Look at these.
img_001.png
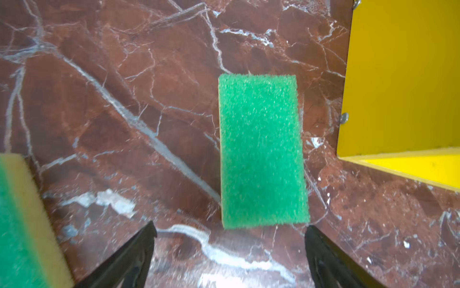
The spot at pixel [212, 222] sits 137 mm from the camera.
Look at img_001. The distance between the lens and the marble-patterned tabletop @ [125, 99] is 143 mm.
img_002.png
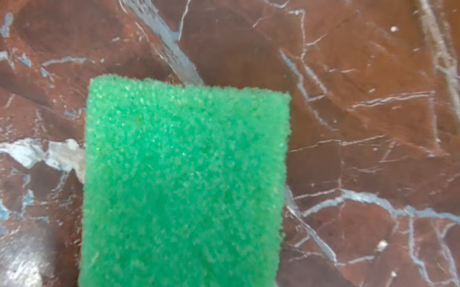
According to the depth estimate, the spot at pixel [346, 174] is 140 mm from the camera.
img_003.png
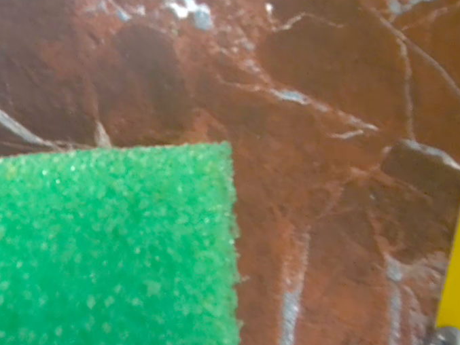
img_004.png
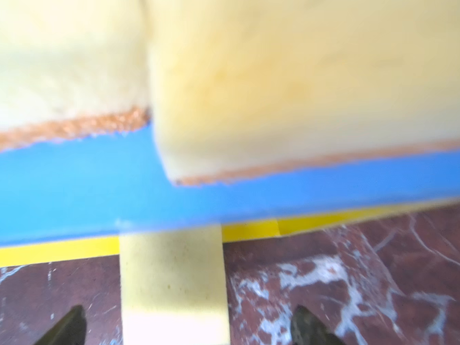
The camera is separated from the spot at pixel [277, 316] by 175 mm.
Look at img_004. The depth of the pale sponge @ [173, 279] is 141 mm.
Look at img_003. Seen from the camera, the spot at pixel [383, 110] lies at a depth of 142 mm.
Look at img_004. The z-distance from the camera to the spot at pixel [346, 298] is 188 mm.
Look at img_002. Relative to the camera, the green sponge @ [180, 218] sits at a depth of 97 mm.
